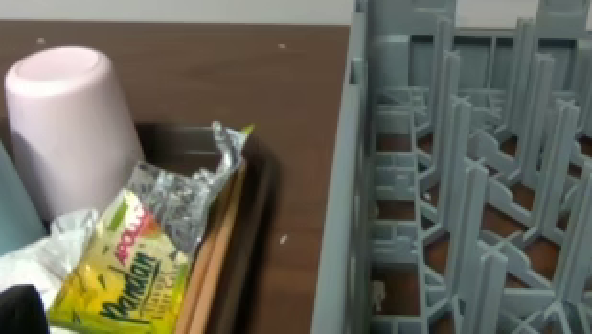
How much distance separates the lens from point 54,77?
34.9 cm

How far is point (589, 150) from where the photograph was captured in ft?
1.37

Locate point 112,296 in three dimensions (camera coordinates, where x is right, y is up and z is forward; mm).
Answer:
(-86, -60, 312)

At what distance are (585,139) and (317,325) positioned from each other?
0.32 meters

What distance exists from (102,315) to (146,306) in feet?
0.07

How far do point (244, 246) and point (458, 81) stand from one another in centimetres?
20.1

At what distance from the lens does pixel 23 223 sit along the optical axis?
340mm

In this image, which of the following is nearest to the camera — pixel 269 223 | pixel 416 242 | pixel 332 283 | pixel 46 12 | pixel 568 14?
pixel 332 283

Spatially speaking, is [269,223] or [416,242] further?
[269,223]

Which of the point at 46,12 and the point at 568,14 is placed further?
the point at 46,12

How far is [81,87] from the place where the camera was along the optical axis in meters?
0.34

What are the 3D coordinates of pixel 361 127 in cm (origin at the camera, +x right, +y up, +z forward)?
(3.1, 1.9, 29.2)

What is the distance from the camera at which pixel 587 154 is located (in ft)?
1.36

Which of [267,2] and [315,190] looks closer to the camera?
[315,190]

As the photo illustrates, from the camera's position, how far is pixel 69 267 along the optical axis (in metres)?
0.32

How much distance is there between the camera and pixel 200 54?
56.4cm

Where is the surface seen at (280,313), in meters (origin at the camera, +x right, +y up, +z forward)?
(-0.006, -0.072, 0.320)

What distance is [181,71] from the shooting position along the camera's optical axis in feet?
1.76

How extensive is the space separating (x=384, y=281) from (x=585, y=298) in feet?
0.33

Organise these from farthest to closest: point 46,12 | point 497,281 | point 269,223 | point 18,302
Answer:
point 46,12
point 269,223
point 497,281
point 18,302

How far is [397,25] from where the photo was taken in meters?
0.44

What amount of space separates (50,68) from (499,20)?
0.41 meters

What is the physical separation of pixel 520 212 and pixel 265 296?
15.1 centimetres
